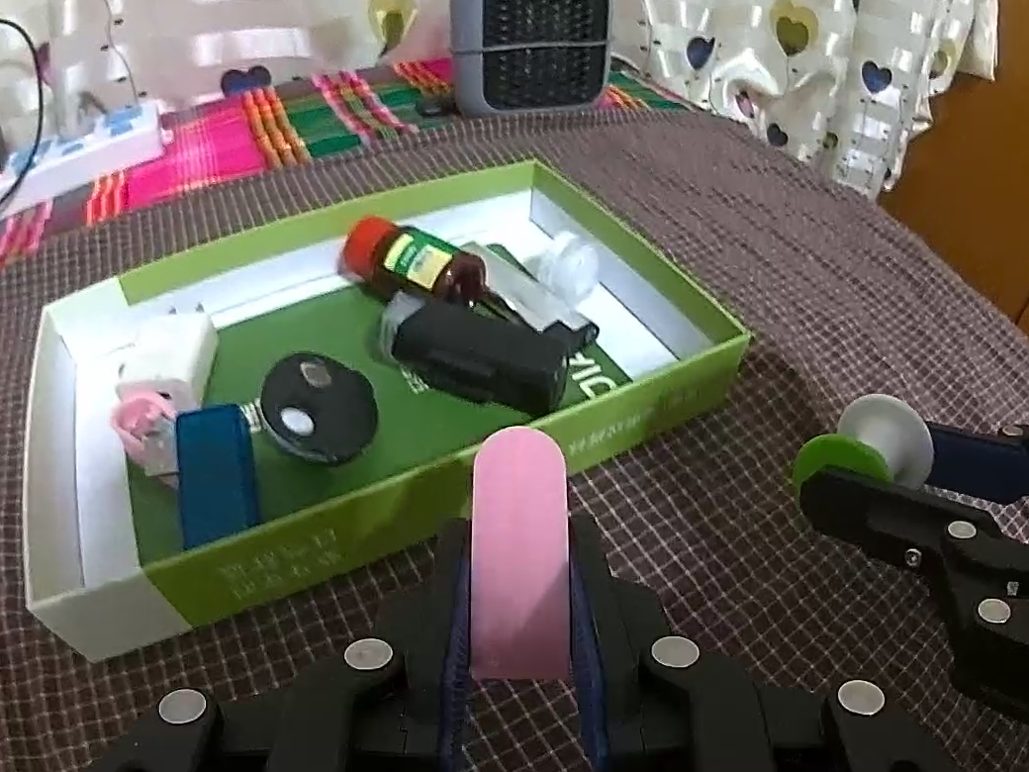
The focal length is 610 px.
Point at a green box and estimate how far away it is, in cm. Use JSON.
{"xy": [643, 412], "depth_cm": 19.5}
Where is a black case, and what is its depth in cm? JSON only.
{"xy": [480, 352], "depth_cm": 20.4}
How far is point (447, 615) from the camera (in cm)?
8.9
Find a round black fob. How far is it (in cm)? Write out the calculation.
Location: (317, 407)
Edge pixels: (262, 385), (376, 433)
Apparent size = √((376 - 262)² + (433 - 385)²) = 124 px
Actual size ≈ 4.1 cm
Depth = focal length × actual size / apparent size = 610 × 4.1 / 124 = 20.2 cm
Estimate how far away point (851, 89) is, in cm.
70.5
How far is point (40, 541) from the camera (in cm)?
13.3
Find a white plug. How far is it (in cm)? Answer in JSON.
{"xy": [173, 352], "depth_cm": 20.1}
